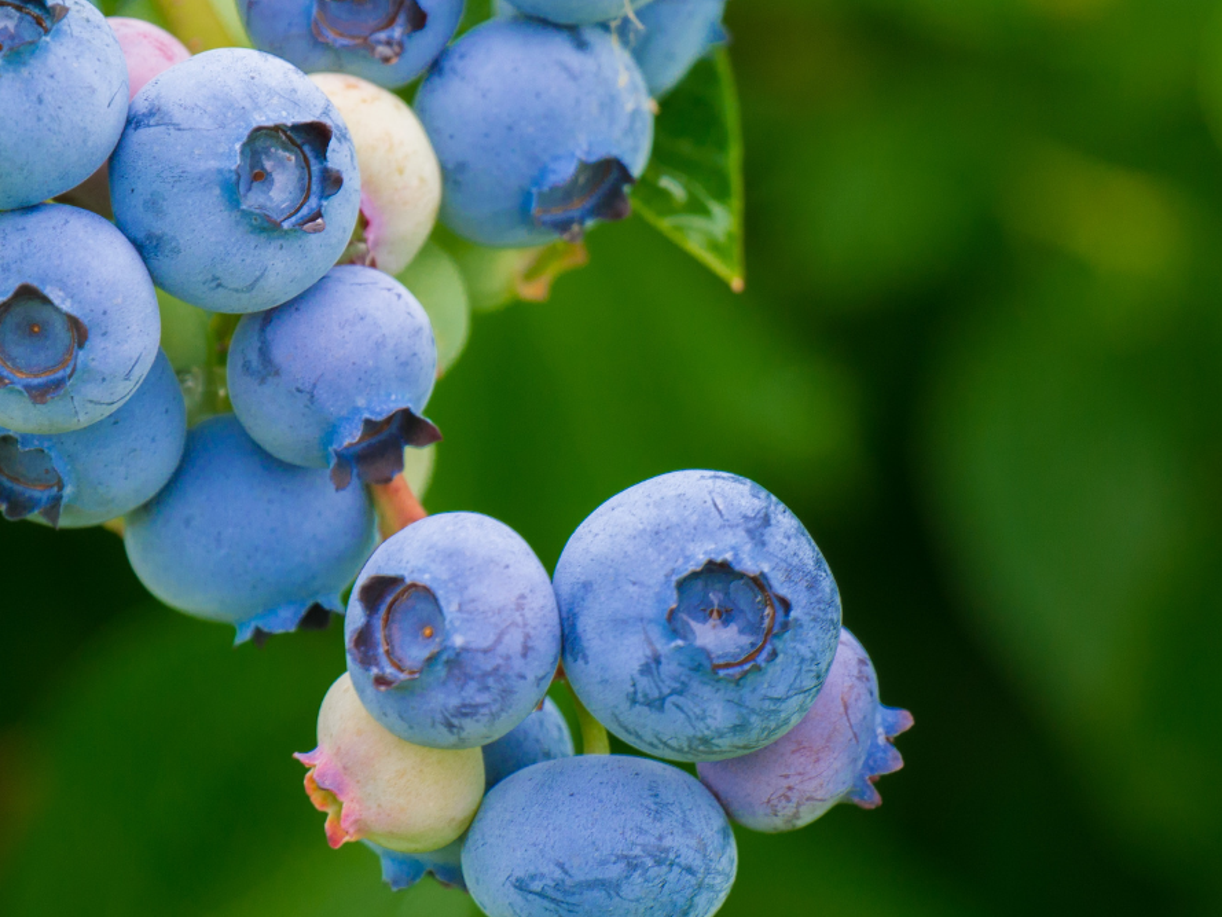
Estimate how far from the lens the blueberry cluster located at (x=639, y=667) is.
Depth: 12.9 cm.
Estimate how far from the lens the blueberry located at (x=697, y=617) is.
Depth: 12.8 cm.
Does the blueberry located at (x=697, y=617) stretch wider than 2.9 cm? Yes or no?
no
